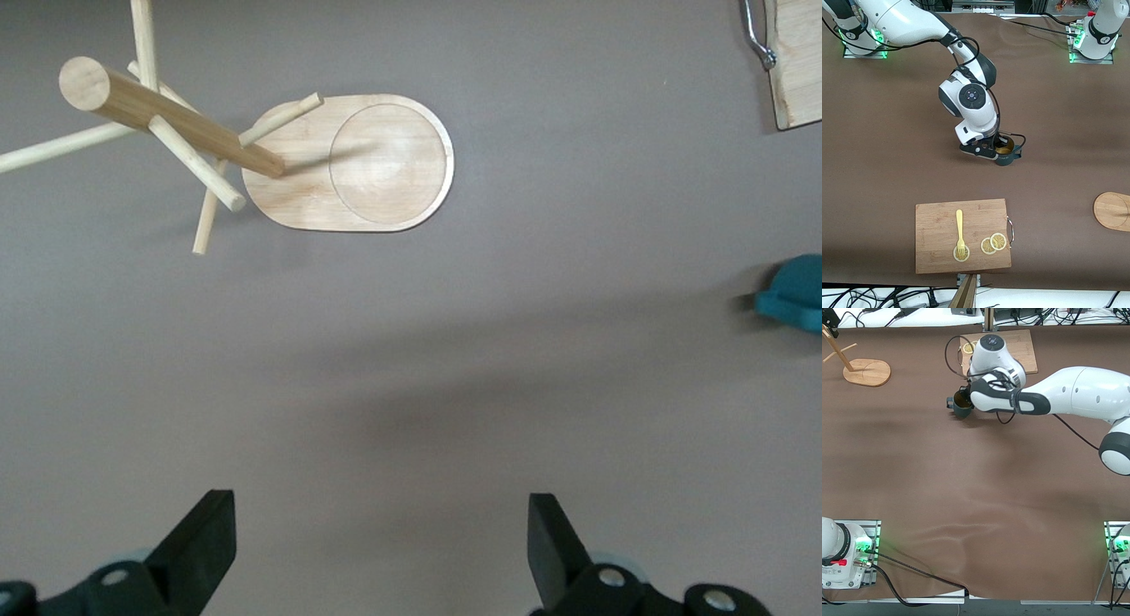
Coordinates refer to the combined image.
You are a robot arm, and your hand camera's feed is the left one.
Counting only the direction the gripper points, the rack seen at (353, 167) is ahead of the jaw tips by 14 inches.
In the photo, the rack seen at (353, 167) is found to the left of the gripper.
